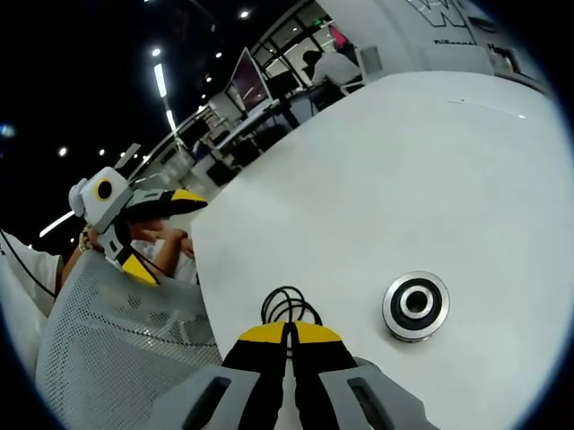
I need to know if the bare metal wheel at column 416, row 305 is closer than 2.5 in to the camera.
No.
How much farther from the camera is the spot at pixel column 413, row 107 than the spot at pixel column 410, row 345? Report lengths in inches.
Roughly 7.6 in.
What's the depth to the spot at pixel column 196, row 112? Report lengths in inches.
The spot at pixel column 196, row 112 sits about 149.7 in away.
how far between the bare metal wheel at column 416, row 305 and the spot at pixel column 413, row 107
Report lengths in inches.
Roughly 15.7 in in a straight line.
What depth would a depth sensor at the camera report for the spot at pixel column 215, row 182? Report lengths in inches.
Looks like 129.3 in.
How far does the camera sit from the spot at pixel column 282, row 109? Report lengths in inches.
About 23.6 in from the camera.
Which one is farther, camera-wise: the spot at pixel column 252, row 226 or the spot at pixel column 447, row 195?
The spot at pixel column 252, row 226, by depth.
